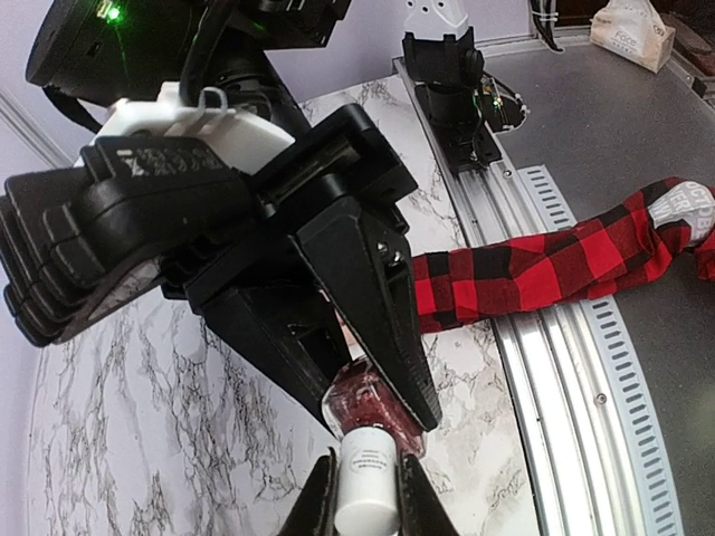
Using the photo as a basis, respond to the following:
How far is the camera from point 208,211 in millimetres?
66

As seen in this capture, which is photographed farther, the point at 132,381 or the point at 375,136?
the point at 132,381

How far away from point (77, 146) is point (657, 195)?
0.989m

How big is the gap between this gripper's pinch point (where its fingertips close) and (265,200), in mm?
88

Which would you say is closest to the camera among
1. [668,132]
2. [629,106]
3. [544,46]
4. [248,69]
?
[248,69]

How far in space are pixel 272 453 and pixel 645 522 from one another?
356mm

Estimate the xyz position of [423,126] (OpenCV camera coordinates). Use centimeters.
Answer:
(8.3, -20.8, 49.4)

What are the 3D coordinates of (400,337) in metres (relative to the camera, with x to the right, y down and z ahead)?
(0.011, 0.020, 0.118)

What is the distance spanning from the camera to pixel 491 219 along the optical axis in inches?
15.70

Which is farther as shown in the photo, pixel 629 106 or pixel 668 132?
pixel 629 106

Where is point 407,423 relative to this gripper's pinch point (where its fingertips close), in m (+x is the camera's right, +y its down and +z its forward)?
(0.012, -0.007, 0.019)

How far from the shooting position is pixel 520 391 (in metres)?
0.306

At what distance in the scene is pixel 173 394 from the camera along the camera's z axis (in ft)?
1.272

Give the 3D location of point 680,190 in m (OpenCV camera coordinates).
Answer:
(0.313, -0.085, 0.276)

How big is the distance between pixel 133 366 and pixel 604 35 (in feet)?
3.015

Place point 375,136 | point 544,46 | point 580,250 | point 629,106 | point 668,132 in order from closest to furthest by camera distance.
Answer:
point 375,136
point 580,250
point 668,132
point 629,106
point 544,46

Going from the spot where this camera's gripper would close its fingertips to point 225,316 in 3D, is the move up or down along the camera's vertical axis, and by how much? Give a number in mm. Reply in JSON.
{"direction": "up", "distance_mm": 40}

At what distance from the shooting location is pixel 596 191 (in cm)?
38.3

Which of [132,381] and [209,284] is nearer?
[209,284]

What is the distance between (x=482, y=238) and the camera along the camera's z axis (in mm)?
391

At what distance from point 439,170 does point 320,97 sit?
11.01 inches

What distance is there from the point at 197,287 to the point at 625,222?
363mm

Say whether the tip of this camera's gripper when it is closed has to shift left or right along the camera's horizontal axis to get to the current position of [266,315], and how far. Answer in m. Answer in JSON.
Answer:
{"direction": "left", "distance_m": 0.034}

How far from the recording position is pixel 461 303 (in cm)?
31.6

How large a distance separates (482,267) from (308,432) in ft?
0.723

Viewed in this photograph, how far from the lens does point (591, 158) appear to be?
0.406 meters

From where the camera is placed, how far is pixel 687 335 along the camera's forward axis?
279 mm
